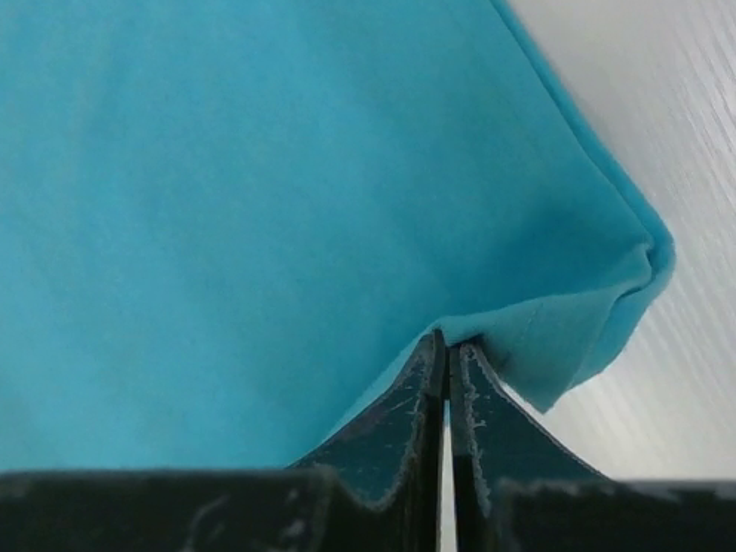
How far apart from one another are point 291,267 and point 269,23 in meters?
0.08

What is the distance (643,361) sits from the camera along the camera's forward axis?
18.3 centimetres

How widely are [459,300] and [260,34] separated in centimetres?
10.4

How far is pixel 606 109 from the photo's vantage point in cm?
17.0

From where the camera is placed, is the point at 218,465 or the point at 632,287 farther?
the point at 218,465

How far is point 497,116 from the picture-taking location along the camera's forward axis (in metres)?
0.18

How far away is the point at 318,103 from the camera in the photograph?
203 millimetres

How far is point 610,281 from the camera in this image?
17.7cm

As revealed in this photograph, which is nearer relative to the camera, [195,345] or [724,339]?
[724,339]

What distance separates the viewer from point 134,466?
10.73 inches

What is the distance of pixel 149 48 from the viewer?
222mm

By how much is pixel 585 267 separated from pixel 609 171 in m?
0.03

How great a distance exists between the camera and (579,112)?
0.17 metres

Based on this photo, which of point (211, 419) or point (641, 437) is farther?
point (211, 419)

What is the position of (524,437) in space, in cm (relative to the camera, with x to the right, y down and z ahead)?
(2.1, 2.2, 8.5)

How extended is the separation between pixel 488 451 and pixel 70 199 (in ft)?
0.70

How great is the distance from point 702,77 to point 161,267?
189 mm

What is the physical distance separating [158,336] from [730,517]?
240 mm

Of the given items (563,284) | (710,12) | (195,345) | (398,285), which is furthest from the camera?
(195,345)

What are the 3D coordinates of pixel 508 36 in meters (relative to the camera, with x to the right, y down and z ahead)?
(0.039, -0.067, 0.175)

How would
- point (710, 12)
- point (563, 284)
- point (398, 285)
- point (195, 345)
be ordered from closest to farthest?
1. point (710, 12)
2. point (563, 284)
3. point (398, 285)
4. point (195, 345)

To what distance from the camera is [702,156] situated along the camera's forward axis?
0.535 feet

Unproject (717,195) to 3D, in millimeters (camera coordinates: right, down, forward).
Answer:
(96, -22, 164)
